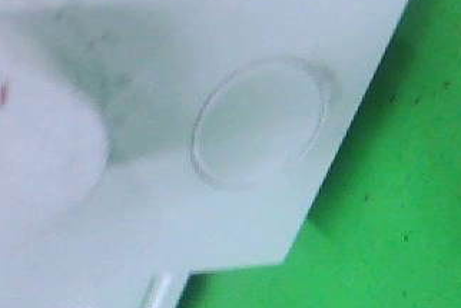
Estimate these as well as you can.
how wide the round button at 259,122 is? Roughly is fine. 3 centimeters.
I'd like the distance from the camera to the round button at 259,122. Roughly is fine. 16 centimeters.
